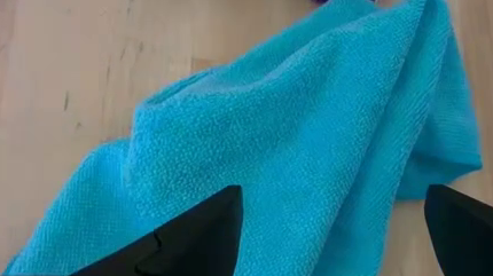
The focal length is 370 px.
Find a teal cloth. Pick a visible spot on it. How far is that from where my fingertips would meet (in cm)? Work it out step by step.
Where the fingertips would meet: pixel (338, 199), depth ≈ 11.0 cm
Teal cloth: pixel (329, 124), depth ≈ 16.9 cm
Ahead = object depth − fingertip depth = 16.9 − 11.0 = 5.9 cm
Right of the fingertips ≈ 0.2 cm
Down from the fingertips ≈ -2.4 cm
Straight-line distance = √(ahead² + right² + down²) = √(5.9² + 0.2² + (-2.4)²) = 6.4 cm
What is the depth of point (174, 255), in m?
0.07
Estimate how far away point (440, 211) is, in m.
0.10
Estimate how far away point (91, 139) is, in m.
0.18
